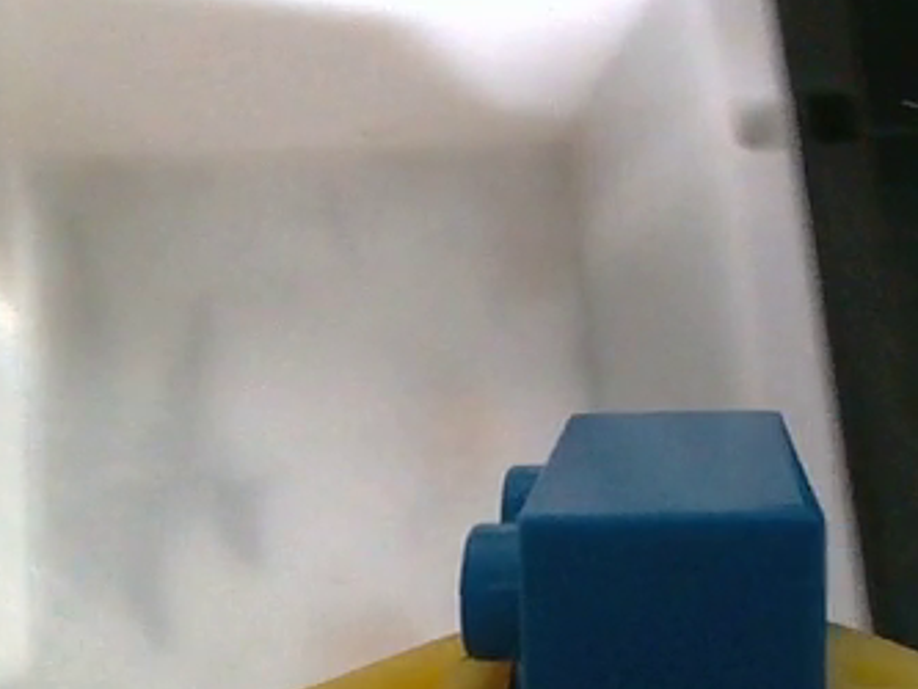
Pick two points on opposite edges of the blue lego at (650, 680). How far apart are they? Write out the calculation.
Physical size ≈ 2.0 cm
Opposite edges: (516, 680), (822, 680)
Size in the image = 822 − 516 = 306 px
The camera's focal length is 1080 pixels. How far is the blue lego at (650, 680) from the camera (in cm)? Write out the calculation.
Depth = focal length × physical size / size in the image = 1080 × 2.0 / 306 = 7.1 cm
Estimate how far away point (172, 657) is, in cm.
17.8
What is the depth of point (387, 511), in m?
0.19
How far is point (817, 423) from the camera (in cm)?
13.5
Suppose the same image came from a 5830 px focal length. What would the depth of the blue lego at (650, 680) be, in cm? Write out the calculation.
Depth = focal length × physical size / size in the image = 5830 × 2.0 / 306 = 38.1 cm
